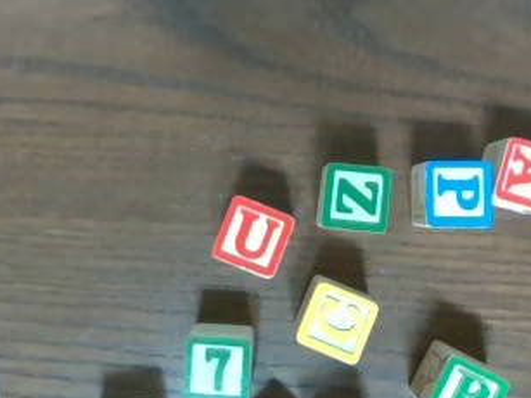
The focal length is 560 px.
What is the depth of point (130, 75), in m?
0.29
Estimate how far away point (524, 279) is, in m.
0.28
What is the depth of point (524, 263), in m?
0.28
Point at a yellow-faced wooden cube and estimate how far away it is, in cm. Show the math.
Location: (338, 314)
Opposite edges: (301, 306), (368, 334)
Size in pixels = sqrt((368 - 301)^2 + (334 - 306)^2) = 73 px
True size ≈ 3.3 cm
Depth = focal length * true size / size in pixels = 560 * 3.3 / 73 = 25.3 cm
